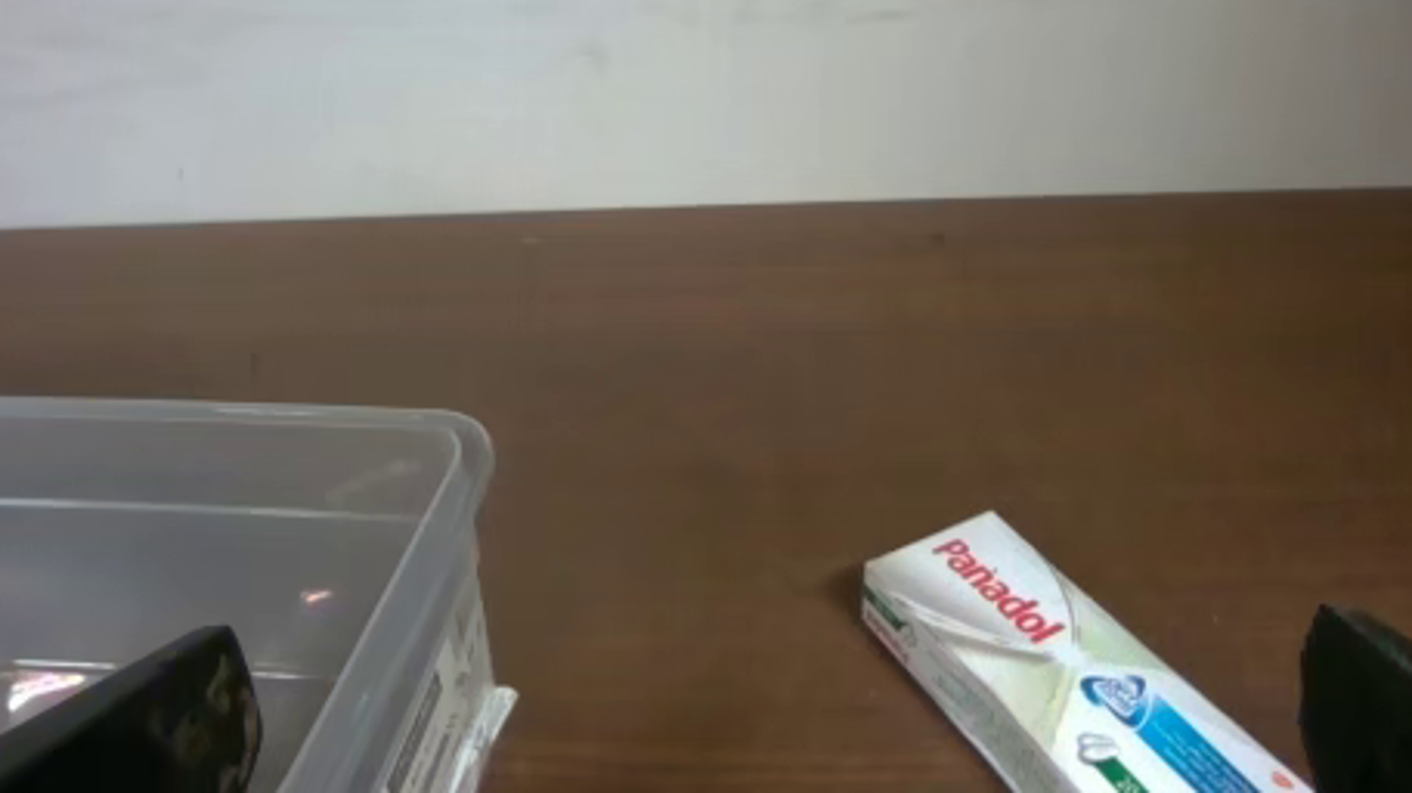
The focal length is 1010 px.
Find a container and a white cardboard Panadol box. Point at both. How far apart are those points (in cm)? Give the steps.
Container: at (7, 537), depth ≈ 29.1 cm
White cardboard Panadol box: at (1150, 785), depth ≈ 23.7 cm
Difference across the image ≈ 31.5 cm
Depth difference = 29.1 - 23.7 = 5.4 cm
Total distance = √(difference across the image² + depth difference²) = √(31.5² + 5.4²) = 32.0 cm
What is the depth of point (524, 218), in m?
0.63
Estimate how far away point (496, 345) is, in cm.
48.9
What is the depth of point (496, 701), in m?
0.28
